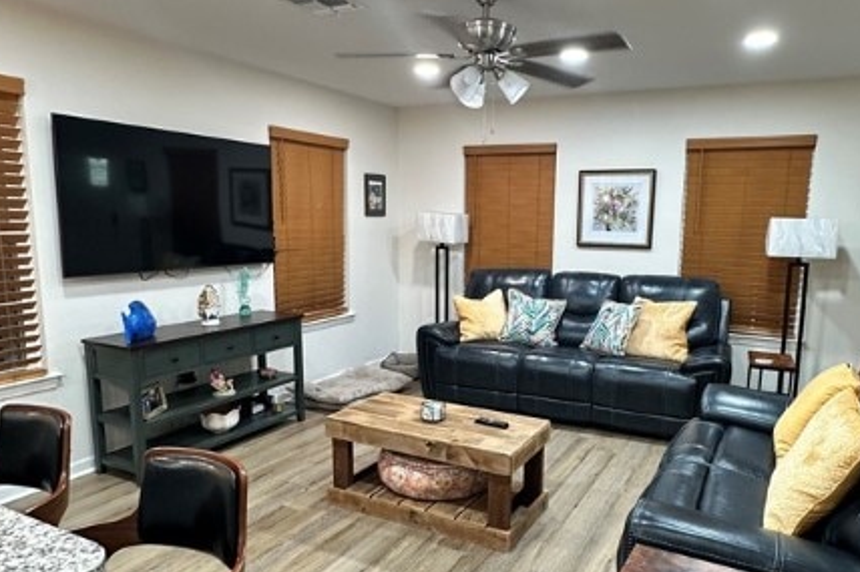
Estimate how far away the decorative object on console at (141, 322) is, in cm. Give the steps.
Edges: (138, 299), (138, 344)
True span ≈ 25.3 cm
Span in the image = 344 − 299 = 45 px
Focal length ≈ 620 px
Depth = focal length × true span ÷ span in the image = 620 × 25.3 ÷ 45 = 348.6 cm
